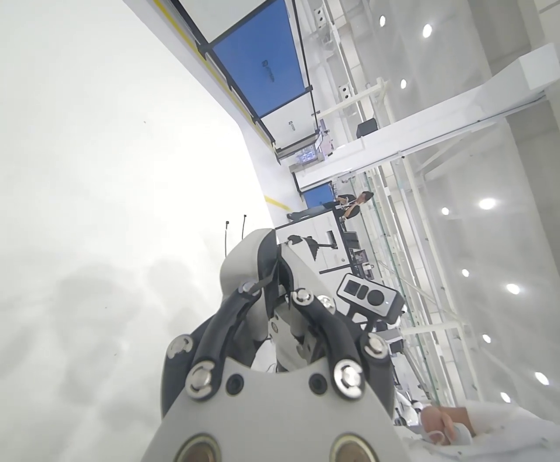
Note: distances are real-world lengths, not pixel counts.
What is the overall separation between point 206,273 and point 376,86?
16.106ft

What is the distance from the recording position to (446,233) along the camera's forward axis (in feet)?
12.16

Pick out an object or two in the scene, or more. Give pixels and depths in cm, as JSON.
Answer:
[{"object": "long white roof beam", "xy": [437, 128], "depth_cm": 250.2}]

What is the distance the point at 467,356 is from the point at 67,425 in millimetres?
5814

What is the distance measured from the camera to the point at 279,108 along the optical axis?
2532 millimetres

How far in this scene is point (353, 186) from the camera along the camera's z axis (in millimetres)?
4901

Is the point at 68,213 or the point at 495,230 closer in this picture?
the point at 68,213

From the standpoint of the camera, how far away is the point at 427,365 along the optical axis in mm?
4562

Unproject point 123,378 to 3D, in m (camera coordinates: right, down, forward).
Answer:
(-0.126, 0.111, 0.159)

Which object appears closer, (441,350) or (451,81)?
(451,81)

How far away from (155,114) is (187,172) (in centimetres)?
8.9

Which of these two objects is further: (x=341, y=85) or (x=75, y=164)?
(x=341, y=85)

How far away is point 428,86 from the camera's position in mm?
2889

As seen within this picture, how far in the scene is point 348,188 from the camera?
4.82 meters

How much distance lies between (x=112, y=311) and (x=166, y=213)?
134 mm

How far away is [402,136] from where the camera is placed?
2.83 m

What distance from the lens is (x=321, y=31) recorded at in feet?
11.76

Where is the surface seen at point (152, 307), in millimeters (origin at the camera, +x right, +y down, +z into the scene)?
(-127, 65, 202)
